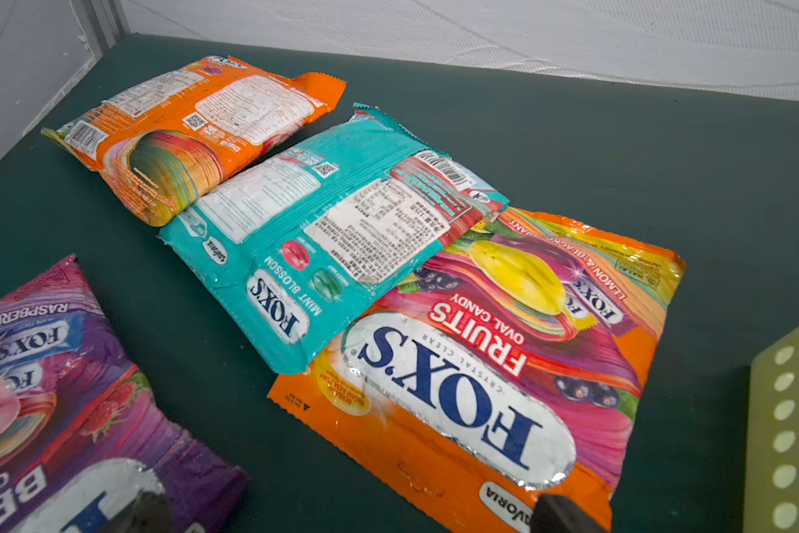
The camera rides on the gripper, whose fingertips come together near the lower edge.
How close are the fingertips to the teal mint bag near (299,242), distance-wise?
123 mm.
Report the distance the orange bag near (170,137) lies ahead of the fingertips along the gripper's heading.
197 mm.
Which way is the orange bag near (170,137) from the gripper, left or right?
Left.
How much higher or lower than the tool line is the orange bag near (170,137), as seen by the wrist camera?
Up by 64 mm.
